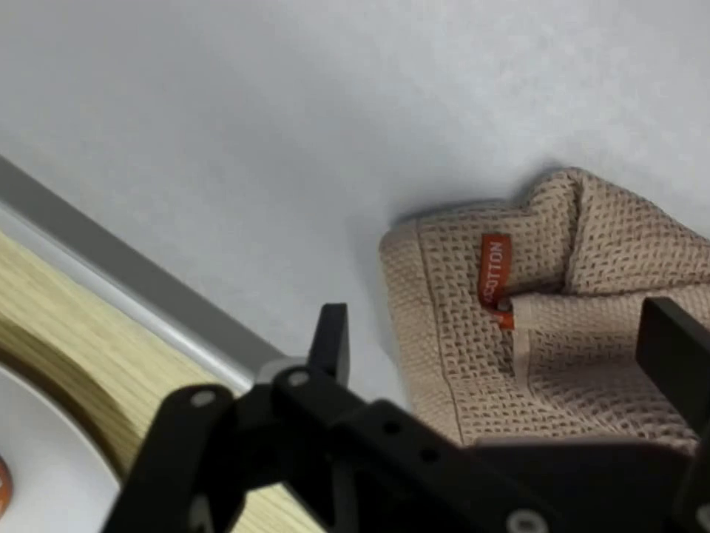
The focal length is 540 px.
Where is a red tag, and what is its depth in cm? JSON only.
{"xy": [497, 243], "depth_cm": 21.5}
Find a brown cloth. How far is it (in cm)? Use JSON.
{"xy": [543, 380], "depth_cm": 22.2}
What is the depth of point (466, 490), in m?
0.075
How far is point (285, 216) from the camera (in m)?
0.240
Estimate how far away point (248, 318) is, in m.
0.253
